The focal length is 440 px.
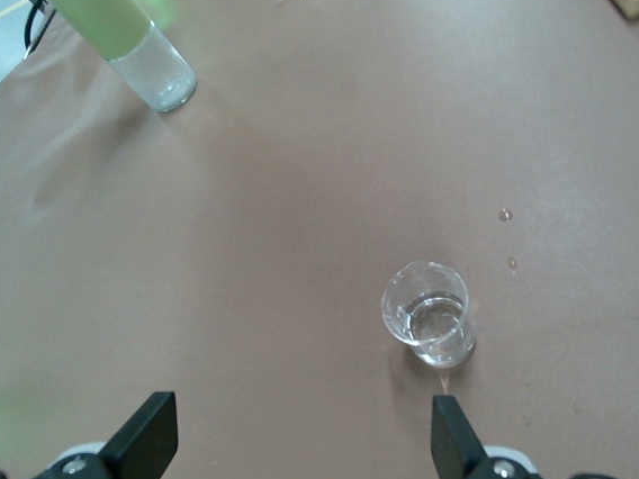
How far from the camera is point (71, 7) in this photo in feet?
1.452

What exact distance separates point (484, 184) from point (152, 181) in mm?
357

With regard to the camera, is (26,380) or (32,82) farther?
(32,82)

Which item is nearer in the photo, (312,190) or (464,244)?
(464,244)

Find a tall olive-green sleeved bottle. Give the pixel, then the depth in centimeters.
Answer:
[143, 53], 49.6 centimeters

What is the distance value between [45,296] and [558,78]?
54.0 centimetres

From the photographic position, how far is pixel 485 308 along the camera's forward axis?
0.918ft

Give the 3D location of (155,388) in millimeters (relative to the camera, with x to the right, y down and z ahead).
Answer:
(-133, 122, 357)

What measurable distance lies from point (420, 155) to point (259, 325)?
0.191 meters

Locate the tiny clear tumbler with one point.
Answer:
(431, 326)

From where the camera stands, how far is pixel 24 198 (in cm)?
59.3

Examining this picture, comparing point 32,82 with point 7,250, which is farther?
point 32,82

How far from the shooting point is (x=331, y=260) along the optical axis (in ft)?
1.140

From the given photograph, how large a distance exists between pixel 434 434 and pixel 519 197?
0.218 meters

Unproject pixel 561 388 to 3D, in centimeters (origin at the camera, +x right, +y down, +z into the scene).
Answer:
(13.9, 8.5, 24.1)

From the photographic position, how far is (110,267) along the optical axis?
0.454 meters

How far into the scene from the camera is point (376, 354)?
29.5 centimetres

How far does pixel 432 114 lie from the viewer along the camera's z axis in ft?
1.240

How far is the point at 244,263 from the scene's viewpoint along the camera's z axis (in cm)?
38.2
